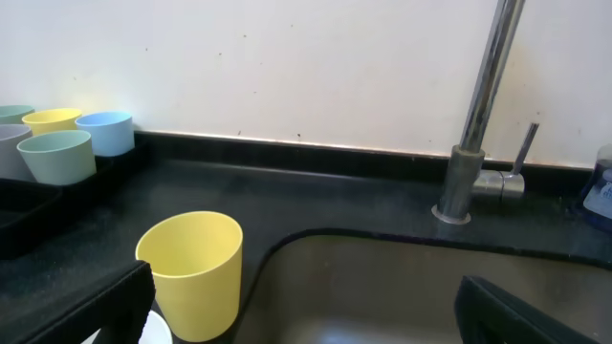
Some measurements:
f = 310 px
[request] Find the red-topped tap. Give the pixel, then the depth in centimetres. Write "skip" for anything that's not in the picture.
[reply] skip
